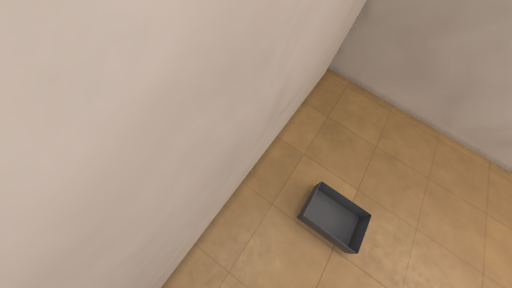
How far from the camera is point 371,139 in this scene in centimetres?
165.1

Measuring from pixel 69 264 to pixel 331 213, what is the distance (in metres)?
1.333

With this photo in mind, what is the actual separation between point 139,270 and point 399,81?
6.931ft

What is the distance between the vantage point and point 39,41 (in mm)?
112

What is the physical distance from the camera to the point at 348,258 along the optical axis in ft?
3.978

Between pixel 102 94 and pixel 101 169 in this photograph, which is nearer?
pixel 102 94

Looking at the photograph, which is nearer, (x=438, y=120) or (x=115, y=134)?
(x=115, y=134)

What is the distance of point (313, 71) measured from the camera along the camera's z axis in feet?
3.833

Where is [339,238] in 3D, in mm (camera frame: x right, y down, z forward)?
(527, 597, 1255)

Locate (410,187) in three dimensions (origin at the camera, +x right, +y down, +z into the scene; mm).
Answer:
(1162, 327, 1496)

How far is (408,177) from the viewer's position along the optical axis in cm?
153.3

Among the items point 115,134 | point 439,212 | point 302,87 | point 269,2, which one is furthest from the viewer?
point 439,212

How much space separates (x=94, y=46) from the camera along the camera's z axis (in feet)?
0.449

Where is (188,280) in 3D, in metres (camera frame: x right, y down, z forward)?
(-0.359, 0.725, 1.056)

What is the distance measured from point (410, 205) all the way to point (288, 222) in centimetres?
92.2

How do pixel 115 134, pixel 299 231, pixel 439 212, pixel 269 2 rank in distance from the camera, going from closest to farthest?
pixel 115 134
pixel 269 2
pixel 299 231
pixel 439 212

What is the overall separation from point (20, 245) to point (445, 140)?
2.466 m

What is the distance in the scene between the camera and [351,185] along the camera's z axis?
4.712 ft

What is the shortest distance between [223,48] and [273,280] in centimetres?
123.2

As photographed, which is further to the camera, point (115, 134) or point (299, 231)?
point (299, 231)

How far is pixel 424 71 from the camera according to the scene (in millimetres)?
1541

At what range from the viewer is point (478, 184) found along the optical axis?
1593 mm

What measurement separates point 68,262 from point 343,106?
189.7 cm
